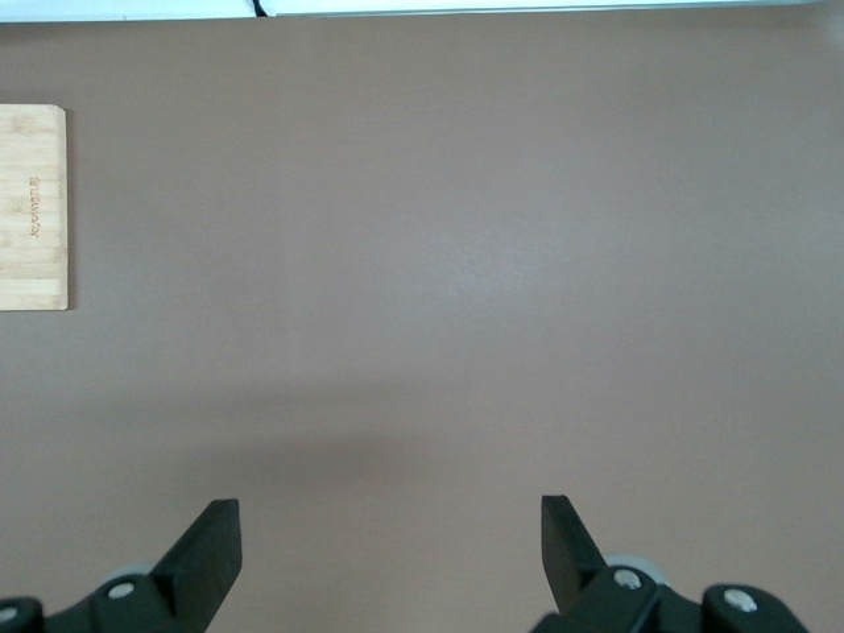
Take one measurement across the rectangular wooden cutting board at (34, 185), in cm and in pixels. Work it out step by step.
Real span ~ 23.6 cm
Edge pixels: (34, 106), (34, 309)
Span in the image = 309 - 106 = 203 px
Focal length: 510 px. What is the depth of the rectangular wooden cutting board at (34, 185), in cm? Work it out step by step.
Depth = focal length * real span / span in the image = 510 * 23.6 / 203 = 59.3 cm
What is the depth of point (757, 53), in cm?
62.5
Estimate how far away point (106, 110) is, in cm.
60.7
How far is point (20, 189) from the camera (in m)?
0.586
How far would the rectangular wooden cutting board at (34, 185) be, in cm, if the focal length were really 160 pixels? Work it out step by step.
Depth = focal length * real span / span in the image = 160 * 23.6 / 203 = 18.6 cm
